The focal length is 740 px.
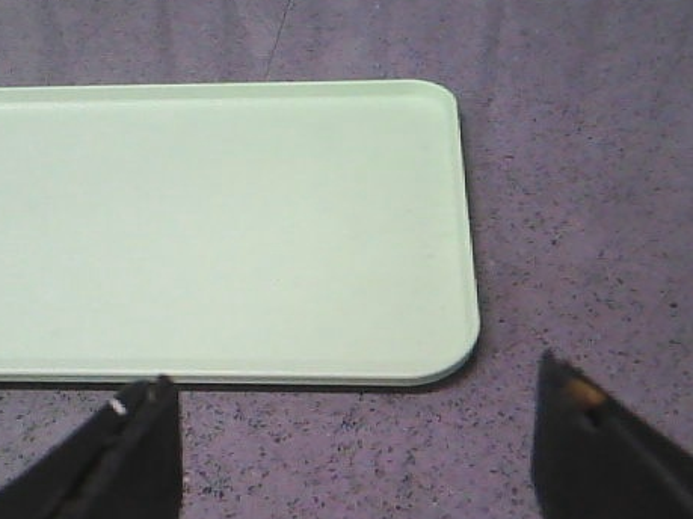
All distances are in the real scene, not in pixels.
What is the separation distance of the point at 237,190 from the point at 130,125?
0.113 m

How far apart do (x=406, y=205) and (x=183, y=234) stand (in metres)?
0.128

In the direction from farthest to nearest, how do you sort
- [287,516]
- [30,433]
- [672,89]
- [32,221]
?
1. [672,89]
2. [32,221]
3. [30,433]
4. [287,516]

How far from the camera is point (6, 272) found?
1.309 feet

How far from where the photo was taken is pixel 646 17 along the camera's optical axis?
598 mm

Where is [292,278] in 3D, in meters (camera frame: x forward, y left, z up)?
(0.386, 0.028, -0.010)

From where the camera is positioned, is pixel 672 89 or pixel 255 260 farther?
pixel 672 89

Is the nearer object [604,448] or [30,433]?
[604,448]

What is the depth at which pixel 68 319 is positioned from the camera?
371 millimetres

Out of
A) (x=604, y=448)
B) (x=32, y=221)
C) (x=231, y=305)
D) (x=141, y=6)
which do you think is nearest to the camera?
(x=604, y=448)

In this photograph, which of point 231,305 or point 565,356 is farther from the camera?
point 231,305

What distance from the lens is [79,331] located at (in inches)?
14.37

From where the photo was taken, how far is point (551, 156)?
0.461 metres

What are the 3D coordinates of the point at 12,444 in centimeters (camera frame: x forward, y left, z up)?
(32.3, 14.3, -7.9)

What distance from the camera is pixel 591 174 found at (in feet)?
1.455

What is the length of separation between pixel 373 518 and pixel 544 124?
0.299 meters

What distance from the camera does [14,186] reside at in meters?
0.459

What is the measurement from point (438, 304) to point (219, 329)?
10.7cm

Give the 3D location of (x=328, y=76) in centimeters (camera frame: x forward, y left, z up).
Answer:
(55.6, 1.4, 13.9)

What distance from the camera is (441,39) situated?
0.592m

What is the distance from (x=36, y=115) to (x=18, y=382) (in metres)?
0.248

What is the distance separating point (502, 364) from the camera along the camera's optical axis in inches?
13.37

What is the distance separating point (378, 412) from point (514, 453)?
2.29 inches
